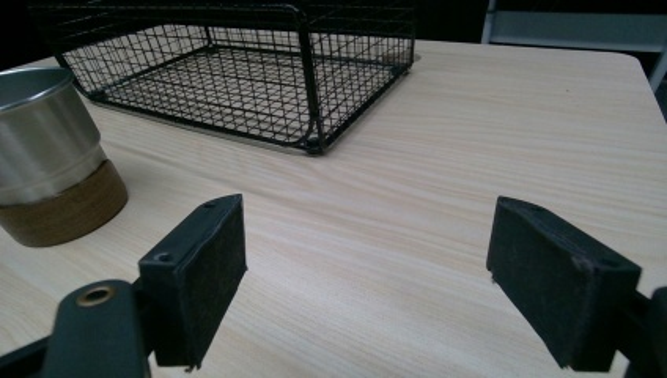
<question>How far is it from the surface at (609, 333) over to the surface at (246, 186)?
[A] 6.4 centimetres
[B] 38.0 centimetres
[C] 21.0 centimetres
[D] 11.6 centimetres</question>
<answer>[C] 21.0 centimetres</answer>
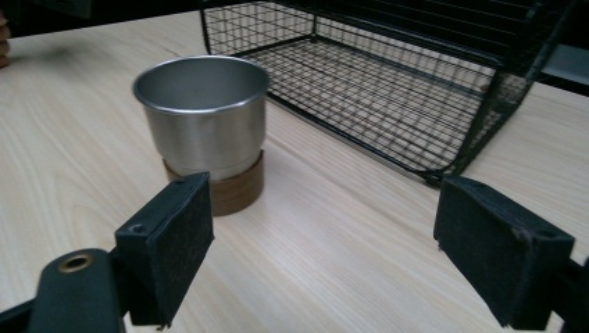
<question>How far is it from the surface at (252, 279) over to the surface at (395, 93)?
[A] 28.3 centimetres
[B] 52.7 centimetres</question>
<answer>[A] 28.3 centimetres</answer>
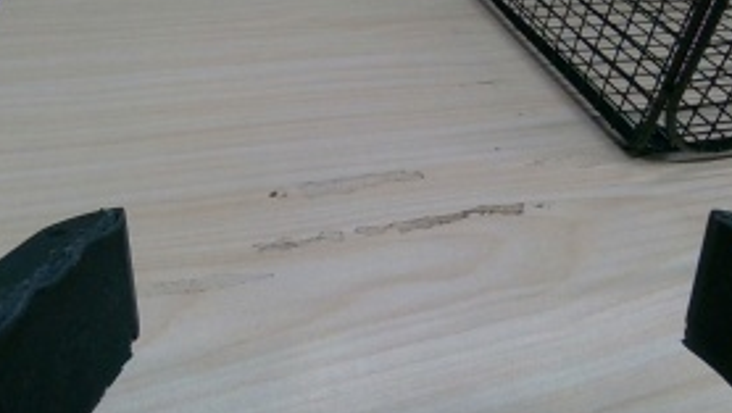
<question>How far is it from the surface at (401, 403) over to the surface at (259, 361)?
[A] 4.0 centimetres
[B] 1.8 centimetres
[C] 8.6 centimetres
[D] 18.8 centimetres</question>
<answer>[A] 4.0 centimetres</answer>
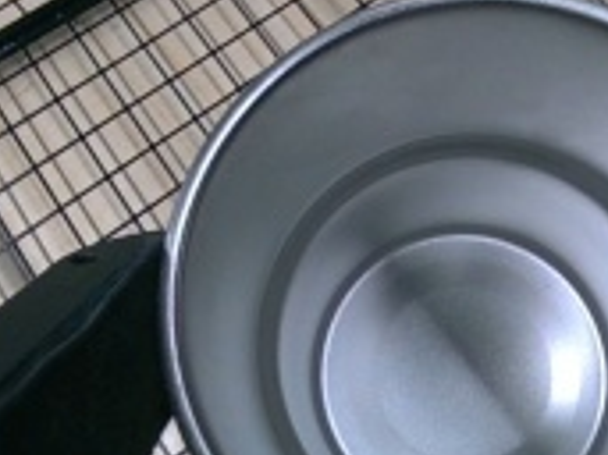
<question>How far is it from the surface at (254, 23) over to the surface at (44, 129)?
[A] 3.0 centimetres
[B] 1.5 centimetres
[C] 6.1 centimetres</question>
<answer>[C] 6.1 centimetres</answer>
